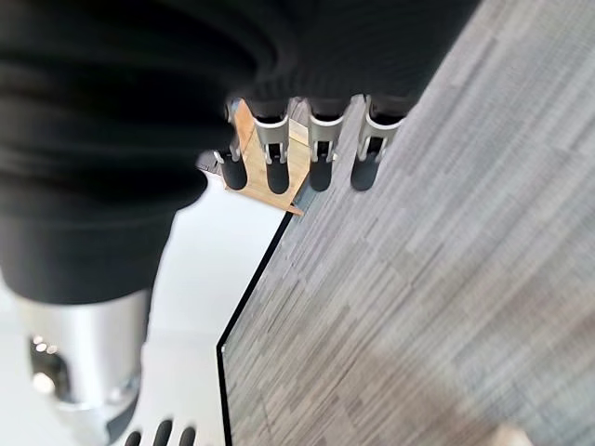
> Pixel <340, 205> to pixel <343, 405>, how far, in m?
about 0.609 m
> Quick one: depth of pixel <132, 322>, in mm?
about 86 mm
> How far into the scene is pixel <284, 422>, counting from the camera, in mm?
about 983 mm
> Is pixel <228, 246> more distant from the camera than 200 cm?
no
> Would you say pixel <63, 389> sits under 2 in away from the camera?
no
